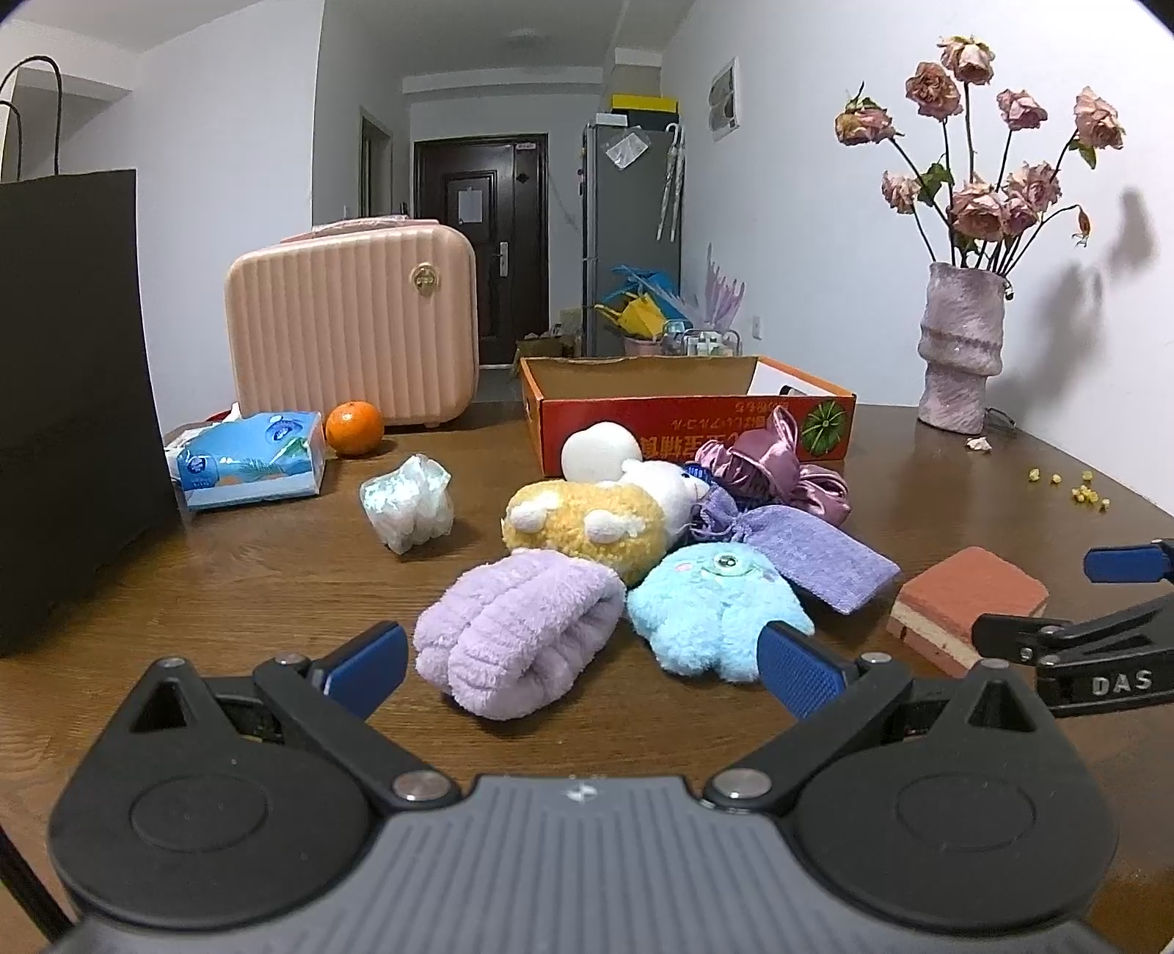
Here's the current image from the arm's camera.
**To push the vase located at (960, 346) away from the blue plush, should I put my hand on the left or right side of the vase, as seen from the camera?**
left

**After a left-right flip of the image, is the blue plush to the left or right of the vase?**
right

